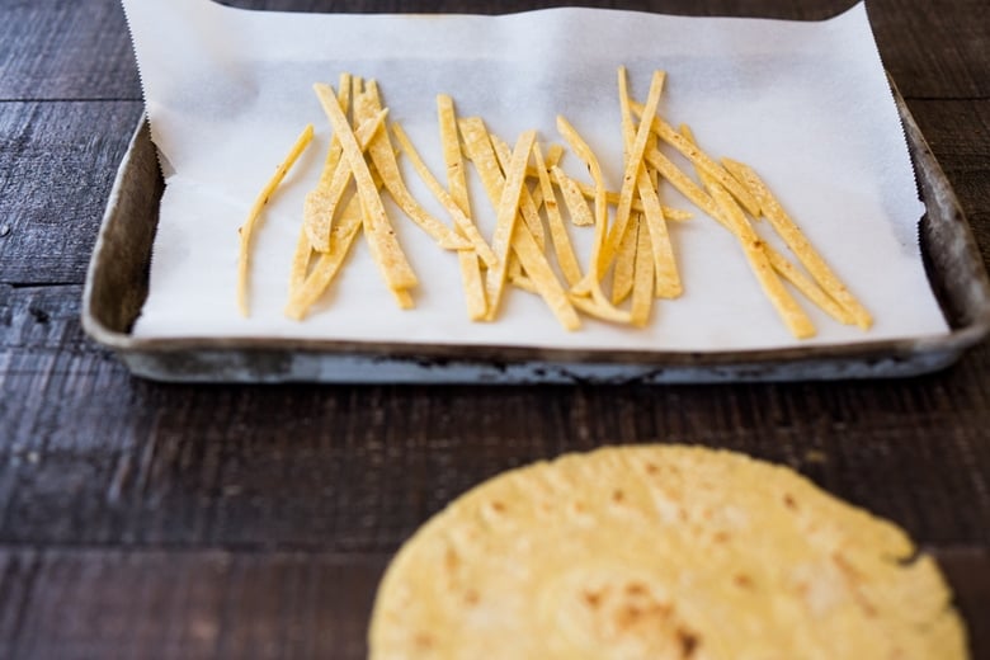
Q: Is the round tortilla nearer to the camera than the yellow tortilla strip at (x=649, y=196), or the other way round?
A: round tortilla
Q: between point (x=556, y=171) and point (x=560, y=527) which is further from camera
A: point (x=556, y=171)
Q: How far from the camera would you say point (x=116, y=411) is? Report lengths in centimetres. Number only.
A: 44.3
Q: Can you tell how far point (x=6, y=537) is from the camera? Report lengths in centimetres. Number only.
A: 41.2
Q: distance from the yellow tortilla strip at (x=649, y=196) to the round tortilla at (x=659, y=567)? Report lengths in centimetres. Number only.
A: 15.6
